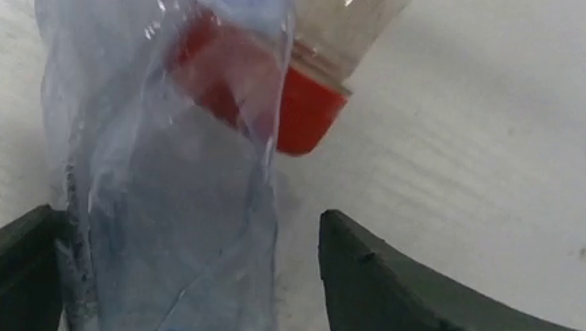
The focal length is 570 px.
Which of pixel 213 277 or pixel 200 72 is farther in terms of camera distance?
pixel 213 277

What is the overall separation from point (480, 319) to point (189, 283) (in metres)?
0.085

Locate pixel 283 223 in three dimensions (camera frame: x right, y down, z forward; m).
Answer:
(-0.003, 0.016, 0.162)

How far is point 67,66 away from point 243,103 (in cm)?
4.5

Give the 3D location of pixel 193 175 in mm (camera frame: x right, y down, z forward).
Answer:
(-24, 2, 137)

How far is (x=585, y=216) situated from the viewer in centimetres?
18.7

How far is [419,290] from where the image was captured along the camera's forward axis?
0.093m

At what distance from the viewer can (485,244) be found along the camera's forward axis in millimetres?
181

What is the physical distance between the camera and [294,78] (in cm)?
13.4

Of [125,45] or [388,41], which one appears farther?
[388,41]

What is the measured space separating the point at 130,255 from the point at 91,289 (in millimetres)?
14

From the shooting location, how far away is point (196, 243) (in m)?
0.144

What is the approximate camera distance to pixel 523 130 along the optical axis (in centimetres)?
17.4

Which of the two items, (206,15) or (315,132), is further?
(315,132)

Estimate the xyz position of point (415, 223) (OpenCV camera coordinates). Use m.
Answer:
(0.035, 0.017, 0.173)

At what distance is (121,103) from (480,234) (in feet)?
0.371

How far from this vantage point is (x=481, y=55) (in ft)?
0.540

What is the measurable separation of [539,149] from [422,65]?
46 mm

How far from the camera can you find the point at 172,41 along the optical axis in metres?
0.124

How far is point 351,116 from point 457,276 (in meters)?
0.062

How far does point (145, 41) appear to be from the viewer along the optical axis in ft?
0.412
